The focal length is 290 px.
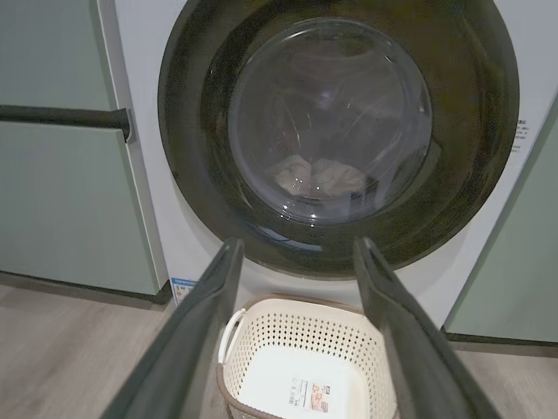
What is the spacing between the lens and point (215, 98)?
395 millimetres

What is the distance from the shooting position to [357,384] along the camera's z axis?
55.7 centimetres

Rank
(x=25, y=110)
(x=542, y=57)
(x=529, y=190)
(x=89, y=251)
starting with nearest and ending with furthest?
(x=542, y=57) < (x=529, y=190) < (x=25, y=110) < (x=89, y=251)

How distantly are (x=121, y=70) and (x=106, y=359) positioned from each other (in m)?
0.588

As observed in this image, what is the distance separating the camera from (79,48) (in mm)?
396

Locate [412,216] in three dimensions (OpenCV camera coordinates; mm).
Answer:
(201, 11, 415)

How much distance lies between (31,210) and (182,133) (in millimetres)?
419

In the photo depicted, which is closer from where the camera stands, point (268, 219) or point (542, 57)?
point (542, 57)

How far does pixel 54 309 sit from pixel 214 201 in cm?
61.5

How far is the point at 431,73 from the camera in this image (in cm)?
32.4

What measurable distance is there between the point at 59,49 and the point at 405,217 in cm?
55.6

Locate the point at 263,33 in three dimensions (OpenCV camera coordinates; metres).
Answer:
(-0.020, -0.222, 0.353)

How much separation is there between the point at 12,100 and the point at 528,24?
2.410 feet

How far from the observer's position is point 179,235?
1.805ft

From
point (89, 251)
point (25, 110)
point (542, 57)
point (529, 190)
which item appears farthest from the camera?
point (89, 251)

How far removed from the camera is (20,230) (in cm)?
62.4

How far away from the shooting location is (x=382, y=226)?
0.439 metres

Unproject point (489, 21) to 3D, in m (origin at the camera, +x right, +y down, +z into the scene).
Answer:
(0.225, -0.201, 0.275)

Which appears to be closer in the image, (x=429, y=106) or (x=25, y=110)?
(x=429, y=106)

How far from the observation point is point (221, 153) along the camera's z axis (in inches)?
17.28

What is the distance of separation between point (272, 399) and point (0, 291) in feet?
2.644

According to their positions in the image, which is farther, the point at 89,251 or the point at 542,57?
the point at 89,251

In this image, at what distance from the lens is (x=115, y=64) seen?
40.6 centimetres
